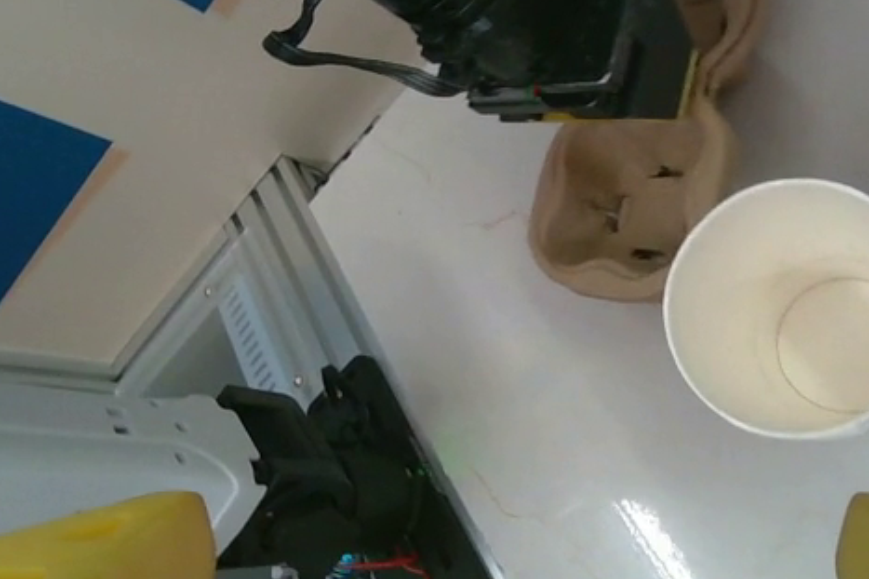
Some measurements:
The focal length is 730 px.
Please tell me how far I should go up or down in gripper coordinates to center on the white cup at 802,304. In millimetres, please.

down 96 mm

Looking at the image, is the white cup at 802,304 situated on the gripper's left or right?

right

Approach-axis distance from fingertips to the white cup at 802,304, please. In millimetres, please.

about 230 mm

